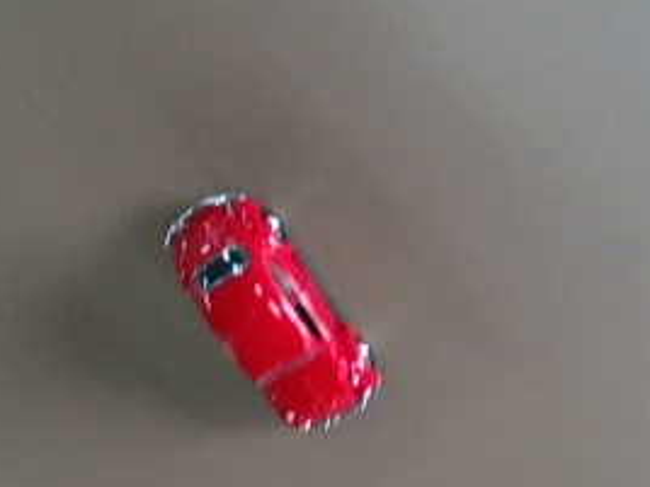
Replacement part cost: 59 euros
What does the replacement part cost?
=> The replacement part costs 59 euros.
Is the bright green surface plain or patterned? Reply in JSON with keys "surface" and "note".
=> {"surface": "mostly plain", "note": "The surface is grey-brown, not bright green."}
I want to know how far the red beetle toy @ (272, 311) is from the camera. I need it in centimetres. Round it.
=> 36
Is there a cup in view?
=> No, there's no cup.
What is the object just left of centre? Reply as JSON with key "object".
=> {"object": "red toy car"}
